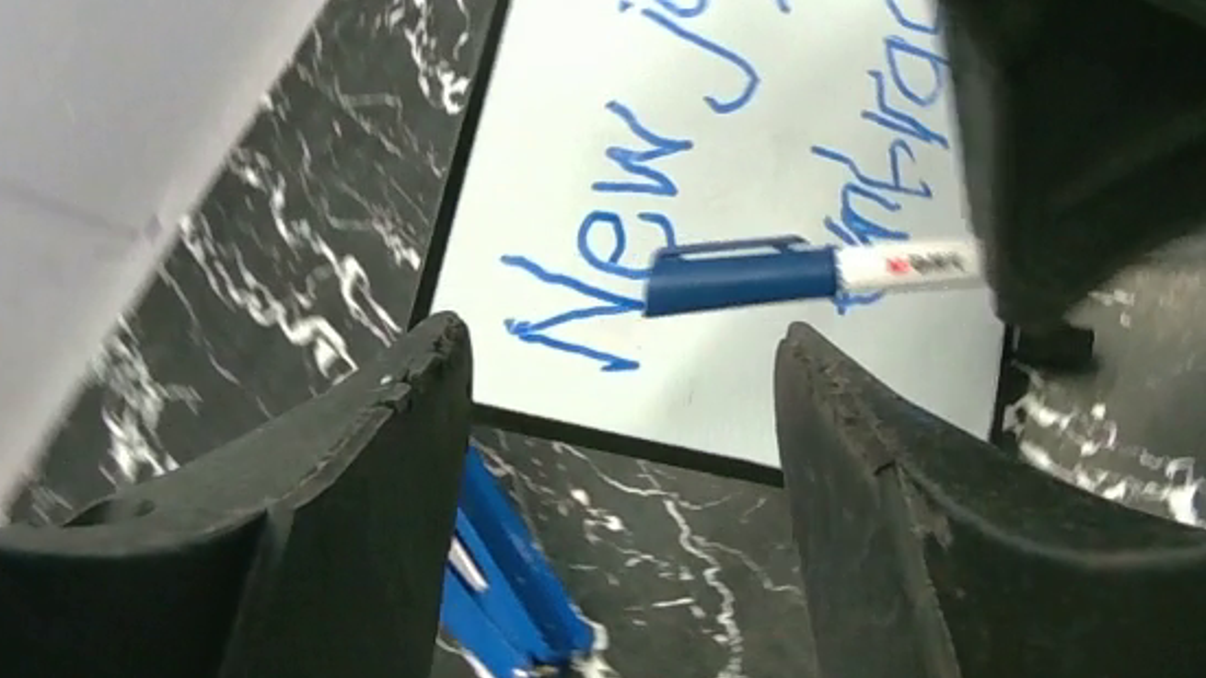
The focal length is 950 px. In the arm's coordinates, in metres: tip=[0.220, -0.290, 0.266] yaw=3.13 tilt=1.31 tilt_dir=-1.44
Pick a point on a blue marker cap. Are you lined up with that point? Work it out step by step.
Blue marker cap: pixel (723, 274)
Spot straight below the gripper: (945, 503)
Gap right in the image ~ 0.000 m
Gap up in the image ~ 0.026 m
Image right, in the arm's axes = (cos(yaw), sin(yaw)) = (cos(3.13), sin(3.13)) = (-1.000, 0.012)
Image up, in the arm's axes = (-sin(yaw), cos(yaw)) = (-0.012, -1.000)
Move = gap right * image right + gap up * image up = 0.000 * (-1.000, 0.012) + 0.026 * (-0.012, -1.000) = (0.000, -0.026) m
Goal = tip + move = (0.220, -0.290) + (0.000, -0.026) = (0.220, -0.316) m
Distance to move = sqrt(0.000**2 + (-0.026)**2) = 0.026 m
Lined up (within 0.02 m)? 0.026 >= 0.02, so no
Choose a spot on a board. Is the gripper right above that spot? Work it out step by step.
Board: pixel (716, 103)
Spot straight below the gripper: (945, 503)
Gap right in the image ~ -0.030 m
Gap up in the image ~ 0.113 m
Image right, in the arm's axes = (cos(yaw), sin(yaw)) = (cos(3.13), sin(3.13)) = (-1.000, 0.012)
Image up, in the arm's axes = (-sin(yaw), cos(yaw)) = (-0.012, -1.000)
Move = gap right * image right + gap up * image up = -0.030 * (-1.000, 0.012) + 0.113 * (-0.012, -1.000) = (0.029, -0.113) m
Goal = tip + move = (0.220, -0.290) + (0.029, -0.113) = (0.249, -0.403) m
Distance to move = sqrt(0.029**2 + (-0.113)**2) = 0.117 m
Lined up (within 0.02 m)? 0.117 >= 0.02, so no
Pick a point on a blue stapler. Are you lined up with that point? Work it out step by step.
Blue stapler: pixel (511, 617)
Spot straight below the gripper: (945, 503)
Gap right in the image ~ -0.181 m
Gap up in the image ~ -0.038 m
Image right, in the arm's axes = (cos(yaw), sin(yaw)) = (cos(3.13), sin(3.13)) = (-1.000, 0.012)
Image up, in the arm's axes = (-sin(yaw), cos(yaw)) = (-0.012, -1.000)
Move = gap right * image right + gap up * image up = -0.181 * (-1.000, 0.012) + (-0.038) * (-0.012, -1.000) = (0.181, 0.036) m
Goal = tip + move = (0.220, -0.290) + (0.181, 0.036) = (0.401, -0.254) m
Distance to move = sqrt(0.181**2 + 0.036**2) = 0.185 m
Lined up (within 0.02 m)? 0.185 >= 0.02, so no
